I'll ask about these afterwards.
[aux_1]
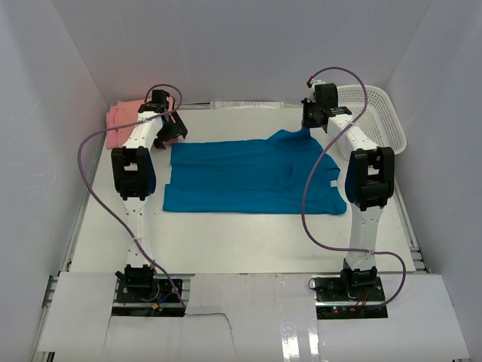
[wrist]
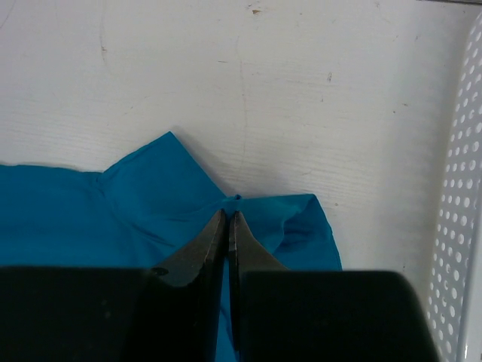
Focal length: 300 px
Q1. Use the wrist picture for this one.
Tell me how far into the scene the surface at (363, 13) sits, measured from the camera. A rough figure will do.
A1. 0.23 m

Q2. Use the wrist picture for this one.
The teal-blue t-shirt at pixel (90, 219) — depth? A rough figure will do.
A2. 0.26 m

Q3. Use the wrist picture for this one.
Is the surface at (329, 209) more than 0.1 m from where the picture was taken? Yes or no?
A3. yes

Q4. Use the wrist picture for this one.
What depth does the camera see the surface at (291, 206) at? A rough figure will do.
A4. 0.24 m

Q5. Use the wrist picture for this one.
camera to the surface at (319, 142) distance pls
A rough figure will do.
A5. 0.24 m

